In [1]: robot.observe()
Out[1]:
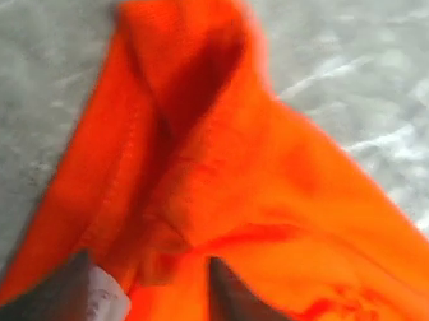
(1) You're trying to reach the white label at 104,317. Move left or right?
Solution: For the white label at 104,317, it's left.
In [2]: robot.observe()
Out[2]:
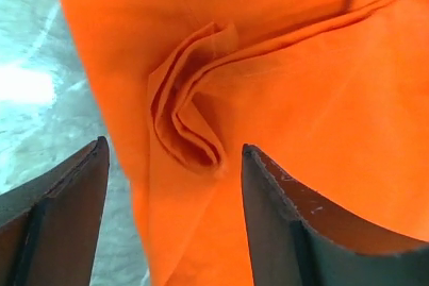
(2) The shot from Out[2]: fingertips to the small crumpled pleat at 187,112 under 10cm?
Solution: yep
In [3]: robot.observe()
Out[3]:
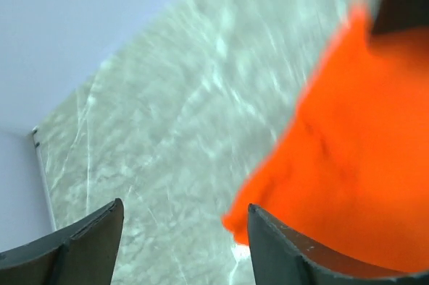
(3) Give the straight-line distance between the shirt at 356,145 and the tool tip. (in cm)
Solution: Something like 17.0cm.
